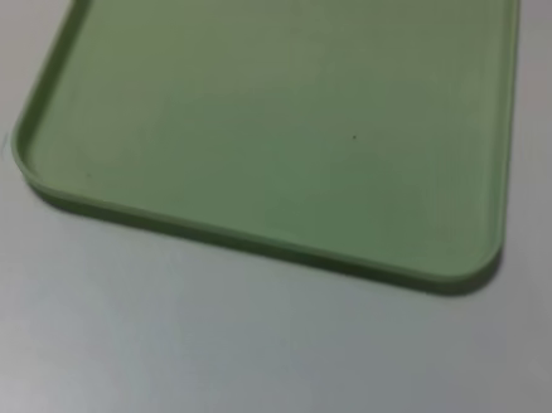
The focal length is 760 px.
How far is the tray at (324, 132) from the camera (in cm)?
43.9
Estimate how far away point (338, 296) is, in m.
0.408
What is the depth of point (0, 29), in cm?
46.3
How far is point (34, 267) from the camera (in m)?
0.397
